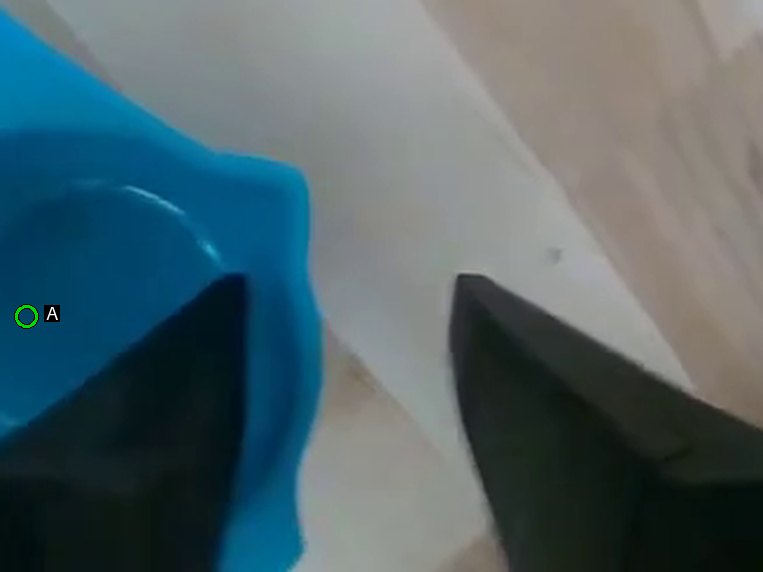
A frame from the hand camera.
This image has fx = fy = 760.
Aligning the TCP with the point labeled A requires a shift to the left.
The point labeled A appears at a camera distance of 0.107 m.
